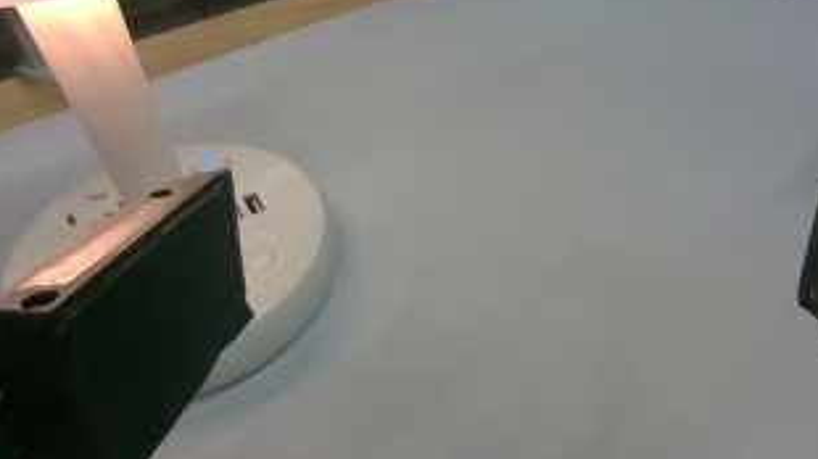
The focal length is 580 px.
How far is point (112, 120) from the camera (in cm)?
17.2
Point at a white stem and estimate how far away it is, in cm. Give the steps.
Pixel: (77, 22)
Edge pixels: (72, 105), (140, 70)
Span in pixels = √((140 − 72)² + (105 − 70)²) = 76 px
Physical span ≈ 2.1 cm
Depth = focal length × physical span / span in pixels = 580 × 2.1 / 76 = 16.0 cm
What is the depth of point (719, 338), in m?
0.228
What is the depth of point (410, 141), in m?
0.315
